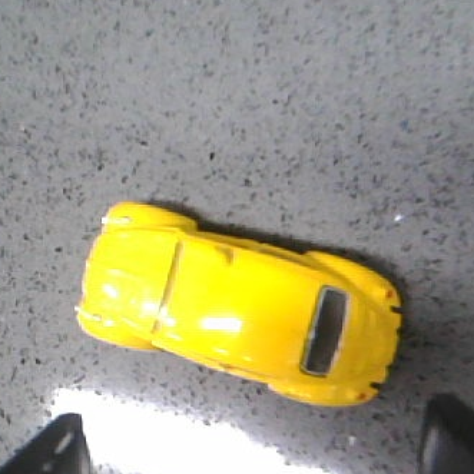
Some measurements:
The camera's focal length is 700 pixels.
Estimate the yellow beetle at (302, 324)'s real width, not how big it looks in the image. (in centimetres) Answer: about 3.9 centimetres
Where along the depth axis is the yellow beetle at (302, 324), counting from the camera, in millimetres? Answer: about 205 millimetres
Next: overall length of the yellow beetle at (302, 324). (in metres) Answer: about 0.102 metres
